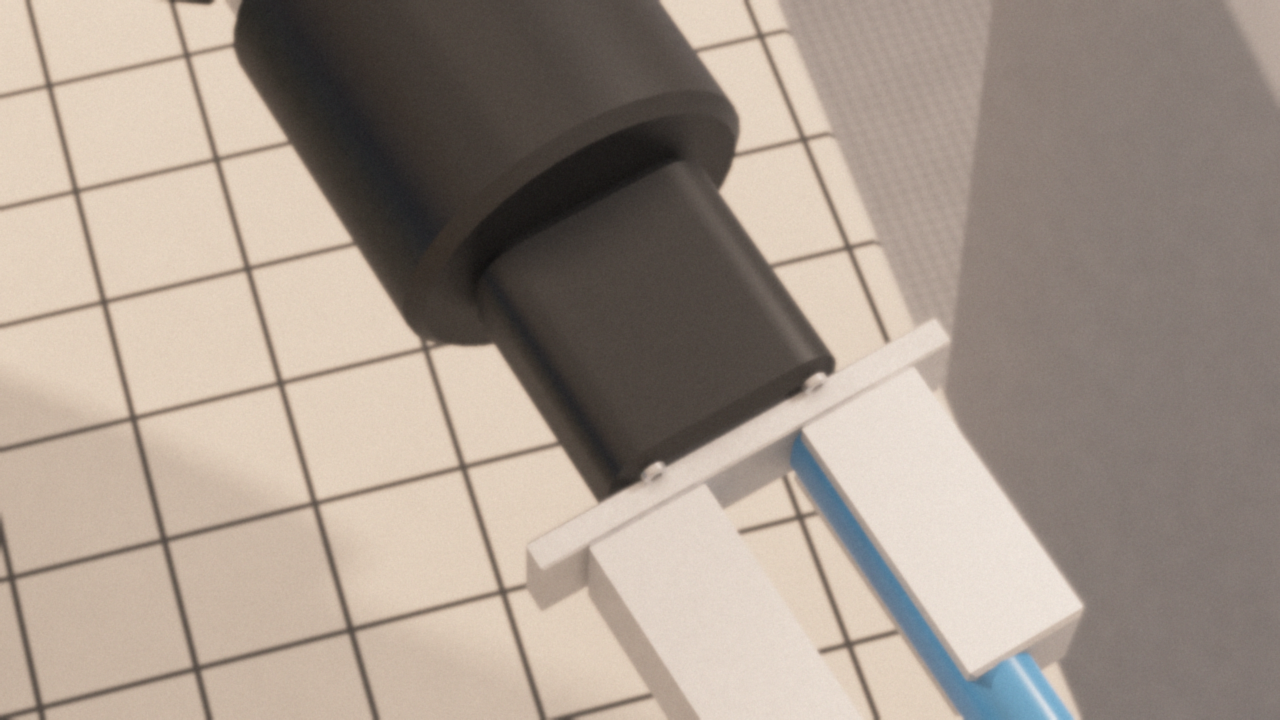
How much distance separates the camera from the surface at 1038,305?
The surface at 1038,305 sits about 61.9 inches away.
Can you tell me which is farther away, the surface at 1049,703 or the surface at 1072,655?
Probably the surface at 1072,655.
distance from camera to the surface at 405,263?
It's 24.4 inches away.
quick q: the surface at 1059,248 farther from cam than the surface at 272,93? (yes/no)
Yes.
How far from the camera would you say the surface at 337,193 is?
The surface at 337,193 sits about 25.0 inches away.
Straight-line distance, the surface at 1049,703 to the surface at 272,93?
Estimated: 7.3 inches.
